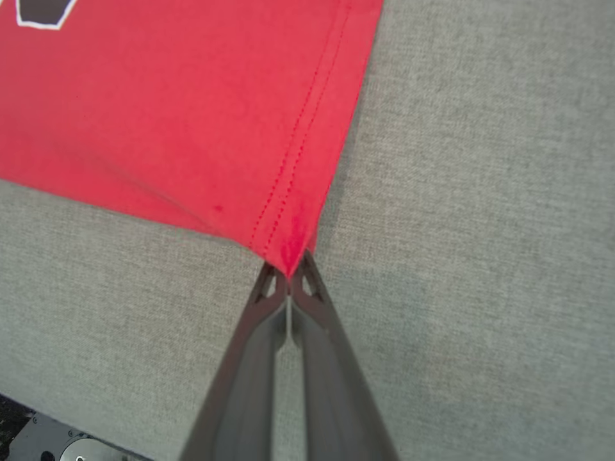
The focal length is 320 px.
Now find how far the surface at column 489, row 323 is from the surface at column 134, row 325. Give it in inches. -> around 5.8 inches
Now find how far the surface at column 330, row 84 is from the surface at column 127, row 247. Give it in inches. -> around 4.4 inches
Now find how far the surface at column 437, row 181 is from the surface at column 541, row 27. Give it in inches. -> around 2.9 inches
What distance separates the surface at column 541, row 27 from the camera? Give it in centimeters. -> around 12.6 centimeters
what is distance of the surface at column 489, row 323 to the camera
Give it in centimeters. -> around 12.3 centimeters
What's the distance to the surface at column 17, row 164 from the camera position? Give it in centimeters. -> around 13.8 centimeters
